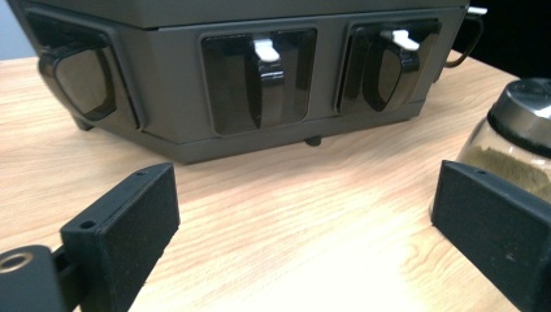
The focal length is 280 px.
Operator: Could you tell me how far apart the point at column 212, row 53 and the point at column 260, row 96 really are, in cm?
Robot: It comes to 3.9 centimetres.
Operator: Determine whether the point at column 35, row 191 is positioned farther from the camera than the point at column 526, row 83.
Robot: Yes
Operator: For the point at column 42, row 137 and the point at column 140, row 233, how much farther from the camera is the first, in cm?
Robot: Around 19.1 centimetres, I think.
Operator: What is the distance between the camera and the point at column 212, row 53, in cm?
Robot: The point at column 212, row 53 sits about 17.1 centimetres away.
